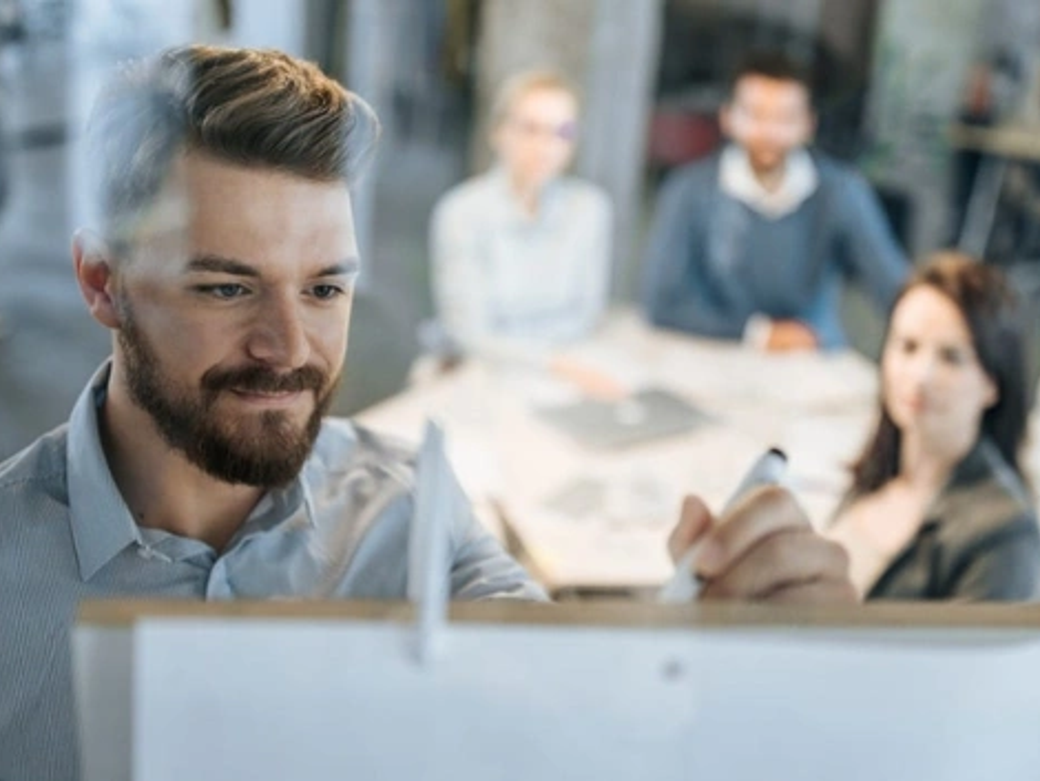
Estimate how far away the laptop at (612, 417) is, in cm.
219.7
